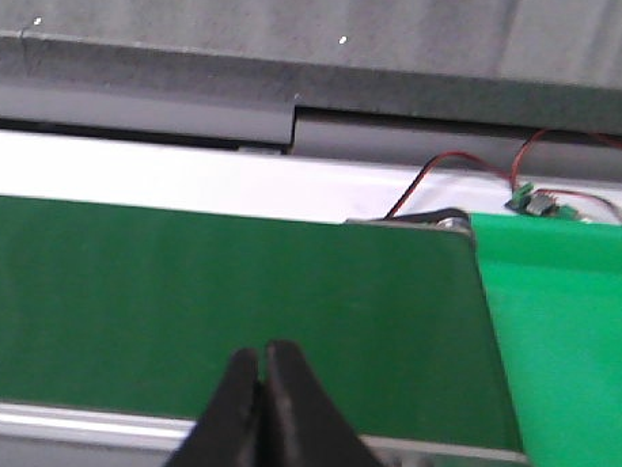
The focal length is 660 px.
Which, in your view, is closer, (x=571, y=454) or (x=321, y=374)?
(x=321, y=374)

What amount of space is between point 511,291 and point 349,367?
0.18 metres

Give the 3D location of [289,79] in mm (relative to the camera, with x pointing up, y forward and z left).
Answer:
(115, 493, 16)

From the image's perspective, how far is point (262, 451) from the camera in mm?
90

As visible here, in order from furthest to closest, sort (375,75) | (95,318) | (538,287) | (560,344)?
(375,75) > (538,287) > (560,344) > (95,318)

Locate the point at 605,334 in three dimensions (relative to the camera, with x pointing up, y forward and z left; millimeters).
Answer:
(-61, 419, -177)

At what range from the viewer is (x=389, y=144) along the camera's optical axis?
0.54 m

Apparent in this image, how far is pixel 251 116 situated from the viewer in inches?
20.89

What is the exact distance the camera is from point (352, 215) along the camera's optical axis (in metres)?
0.49

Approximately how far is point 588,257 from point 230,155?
0.897 ft

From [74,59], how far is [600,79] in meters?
0.39

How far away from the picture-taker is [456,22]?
1.833 feet

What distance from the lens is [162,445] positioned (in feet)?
0.94

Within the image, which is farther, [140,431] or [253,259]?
[253,259]

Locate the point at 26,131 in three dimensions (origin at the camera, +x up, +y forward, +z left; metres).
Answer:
(0.087, 0.550, 0.241)

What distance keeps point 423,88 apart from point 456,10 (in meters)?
0.13

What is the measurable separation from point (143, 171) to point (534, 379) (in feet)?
1.03

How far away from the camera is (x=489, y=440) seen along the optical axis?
28.6cm

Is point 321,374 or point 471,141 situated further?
point 471,141

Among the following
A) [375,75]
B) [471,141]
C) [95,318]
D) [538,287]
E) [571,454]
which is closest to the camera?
[95,318]

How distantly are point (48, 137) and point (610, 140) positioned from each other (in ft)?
1.45

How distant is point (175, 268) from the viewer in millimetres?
348

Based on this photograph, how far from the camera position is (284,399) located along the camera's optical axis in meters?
0.09
